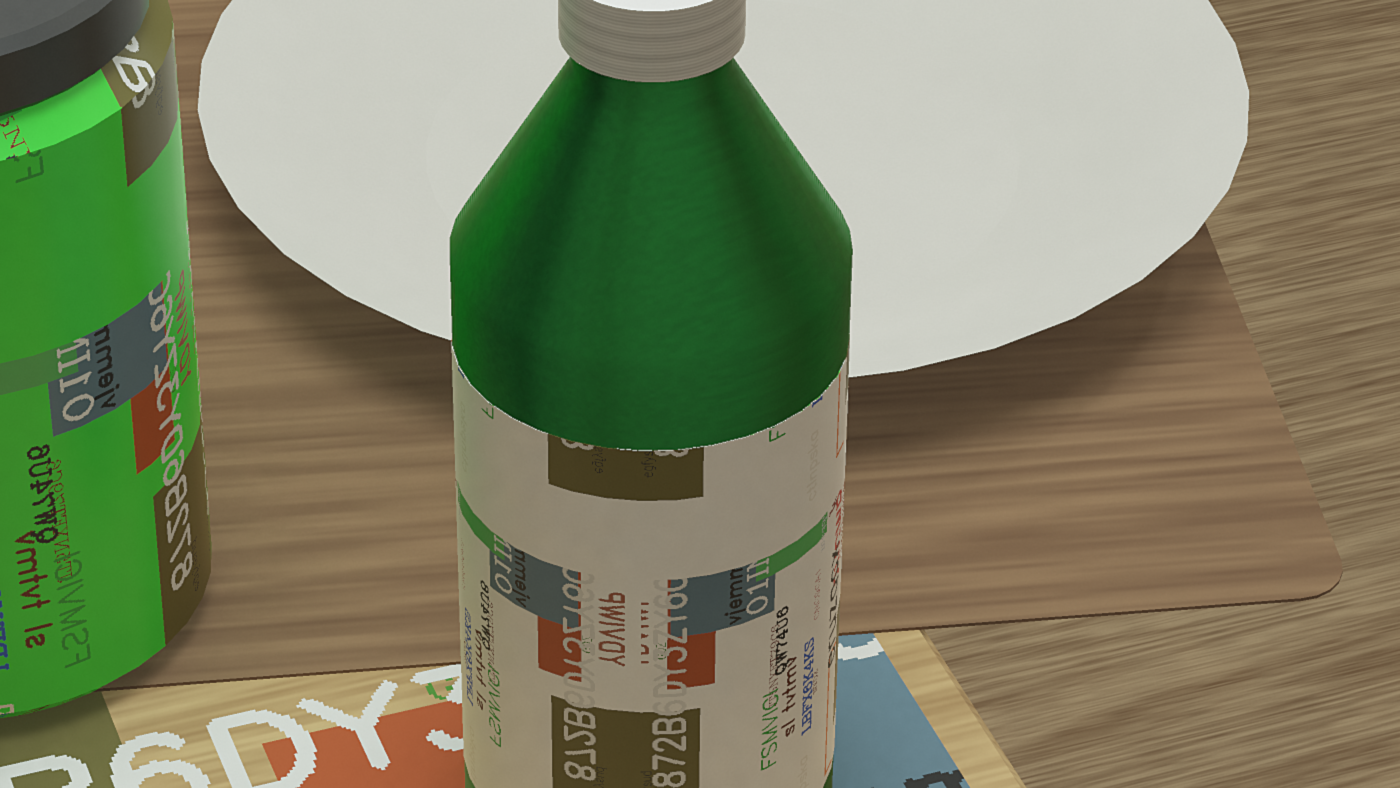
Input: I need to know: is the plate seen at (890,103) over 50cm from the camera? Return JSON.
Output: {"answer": true}
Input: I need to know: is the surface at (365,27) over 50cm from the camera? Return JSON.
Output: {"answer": true}
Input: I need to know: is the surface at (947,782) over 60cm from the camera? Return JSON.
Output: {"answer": true}
